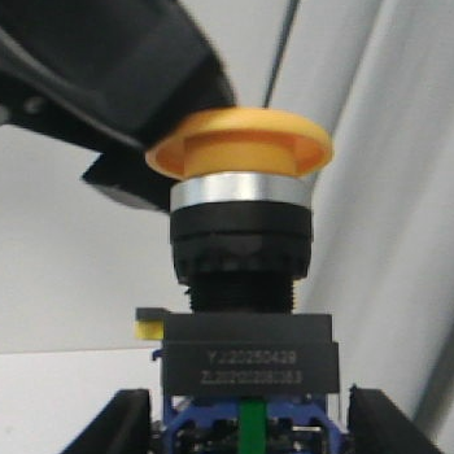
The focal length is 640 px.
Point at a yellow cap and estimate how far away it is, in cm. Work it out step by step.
Location: (227, 139)
Opposite edges: (157, 144), (331, 140)
Size in the image = √((331 − 157)² + (144 − 140)²) = 174 px
Actual size ≈ 3.5 cm
Depth = focal length × actual size ÷ size in the image = 640 × 3.5 ÷ 174 = 12.9 cm
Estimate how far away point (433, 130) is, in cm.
60.4
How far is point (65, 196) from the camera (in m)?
0.791
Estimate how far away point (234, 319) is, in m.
0.111
